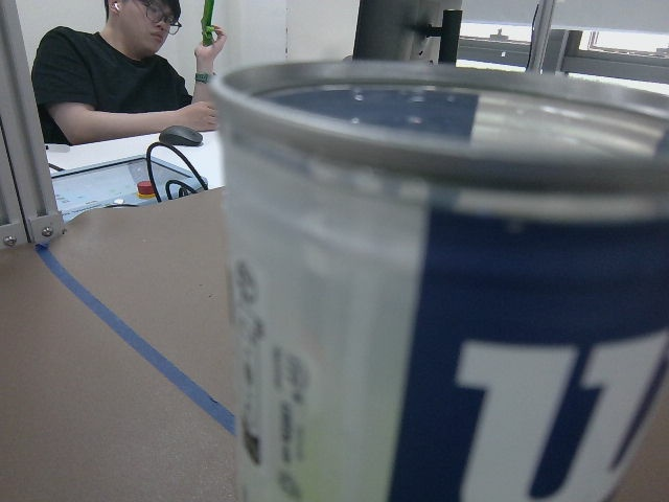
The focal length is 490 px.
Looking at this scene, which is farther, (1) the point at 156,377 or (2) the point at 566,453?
(1) the point at 156,377

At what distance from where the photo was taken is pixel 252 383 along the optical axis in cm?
12.8

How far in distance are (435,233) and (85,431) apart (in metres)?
0.26

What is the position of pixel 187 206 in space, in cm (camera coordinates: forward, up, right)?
(57.4, 5.5, -17.4)

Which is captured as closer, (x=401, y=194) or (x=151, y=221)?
(x=401, y=194)

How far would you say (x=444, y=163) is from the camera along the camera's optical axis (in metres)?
0.12

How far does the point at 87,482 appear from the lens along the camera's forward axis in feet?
0.81

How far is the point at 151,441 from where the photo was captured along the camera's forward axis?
0.27m

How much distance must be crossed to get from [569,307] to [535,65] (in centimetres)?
128.0

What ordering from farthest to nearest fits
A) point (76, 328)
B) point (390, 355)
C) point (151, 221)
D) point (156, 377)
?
point (151, 221) > point (76, 328) > point (156, 377) > point (390, 355)

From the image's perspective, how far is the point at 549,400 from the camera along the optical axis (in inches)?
4.81

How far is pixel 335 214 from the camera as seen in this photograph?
0.11 metres

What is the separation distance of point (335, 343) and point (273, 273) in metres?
0.02

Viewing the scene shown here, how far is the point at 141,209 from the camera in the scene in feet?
1.83

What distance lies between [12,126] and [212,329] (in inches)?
10.25

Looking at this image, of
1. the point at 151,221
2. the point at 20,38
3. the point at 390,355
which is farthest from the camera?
the point at 151,221

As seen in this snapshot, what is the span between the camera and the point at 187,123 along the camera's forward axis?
4.259 feet

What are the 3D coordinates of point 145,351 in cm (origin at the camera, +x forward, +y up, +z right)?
(33.9, -6.9, -13.2)

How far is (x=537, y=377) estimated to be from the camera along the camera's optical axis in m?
0.12

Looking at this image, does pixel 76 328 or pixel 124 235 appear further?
pixel 124 235

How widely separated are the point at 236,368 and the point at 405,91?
210mm

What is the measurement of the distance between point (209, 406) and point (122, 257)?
218mm

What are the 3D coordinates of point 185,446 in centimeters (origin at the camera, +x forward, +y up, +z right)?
(26.9, -10.7, -8.3)
